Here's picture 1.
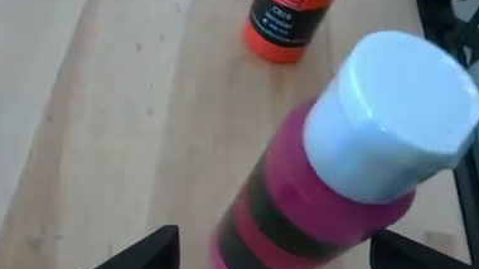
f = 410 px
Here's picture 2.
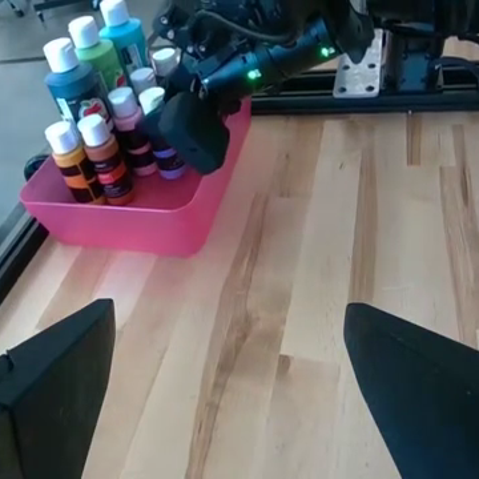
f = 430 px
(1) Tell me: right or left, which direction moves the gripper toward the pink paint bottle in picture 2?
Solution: Left.
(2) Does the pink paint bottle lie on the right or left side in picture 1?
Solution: Right.
